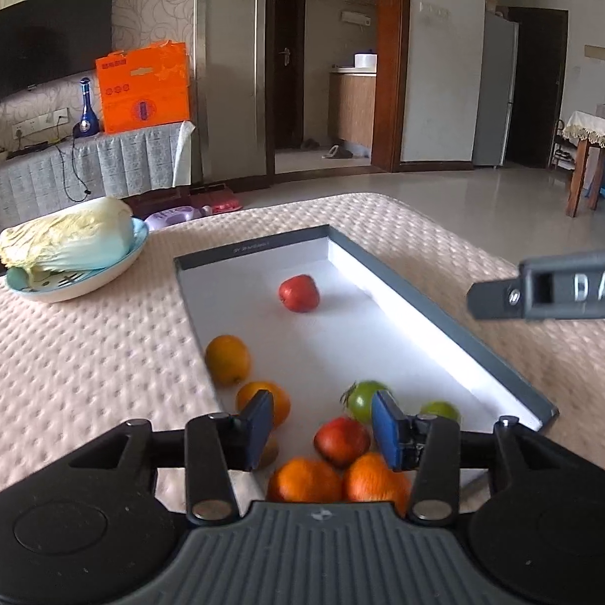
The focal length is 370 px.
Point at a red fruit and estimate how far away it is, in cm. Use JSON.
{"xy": [300, 293], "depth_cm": 32.0}
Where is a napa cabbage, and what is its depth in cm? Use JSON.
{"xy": [68, 242], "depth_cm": 34.8}
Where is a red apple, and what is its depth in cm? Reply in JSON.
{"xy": [342, 441], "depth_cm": 19.4}
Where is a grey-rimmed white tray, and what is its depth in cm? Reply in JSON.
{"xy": [444, 319], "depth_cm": 27.1}
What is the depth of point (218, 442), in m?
0.085
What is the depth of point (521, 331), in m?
0.320
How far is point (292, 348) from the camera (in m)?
0.297
